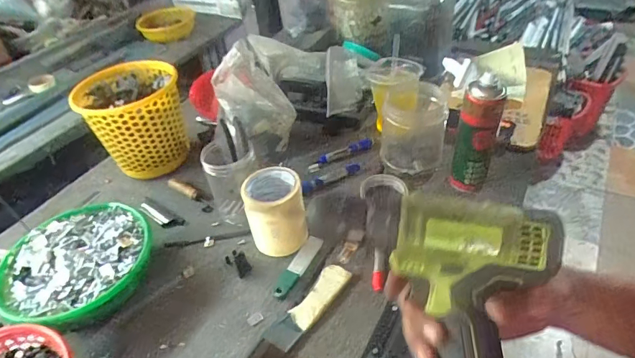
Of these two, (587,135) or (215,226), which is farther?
(587,135)

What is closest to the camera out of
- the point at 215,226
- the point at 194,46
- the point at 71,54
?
the point at 215,226

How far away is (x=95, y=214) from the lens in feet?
2.32

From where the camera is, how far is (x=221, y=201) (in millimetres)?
760

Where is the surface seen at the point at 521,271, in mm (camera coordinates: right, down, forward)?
(146, 66, 306)

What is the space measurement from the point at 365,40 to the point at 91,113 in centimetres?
74.6

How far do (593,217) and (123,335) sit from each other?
221.2cm

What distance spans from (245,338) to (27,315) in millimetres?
300

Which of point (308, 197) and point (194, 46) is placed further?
point (194, 46)

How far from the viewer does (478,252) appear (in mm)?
303

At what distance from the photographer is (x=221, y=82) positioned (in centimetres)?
73.5

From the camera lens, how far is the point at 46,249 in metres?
0.64

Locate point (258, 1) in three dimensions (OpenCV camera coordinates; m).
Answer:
(-0.192, -0.575, 1.379)

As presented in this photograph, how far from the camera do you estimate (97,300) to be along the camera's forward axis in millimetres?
594

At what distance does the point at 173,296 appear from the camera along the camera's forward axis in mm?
670

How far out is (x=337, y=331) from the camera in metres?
0.60

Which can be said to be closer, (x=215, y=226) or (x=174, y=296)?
(x=174, y=296)

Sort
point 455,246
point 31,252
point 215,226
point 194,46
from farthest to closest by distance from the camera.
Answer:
point 194,46 > point 215,226 > point 31,252 > point 455,246

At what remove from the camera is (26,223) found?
0.82 metres

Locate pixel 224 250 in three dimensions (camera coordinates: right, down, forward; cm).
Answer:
(-15.7, 12.1, 72.0)

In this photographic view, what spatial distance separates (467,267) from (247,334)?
1.291ft

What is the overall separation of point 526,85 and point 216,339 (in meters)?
0.89

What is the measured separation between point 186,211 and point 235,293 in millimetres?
207
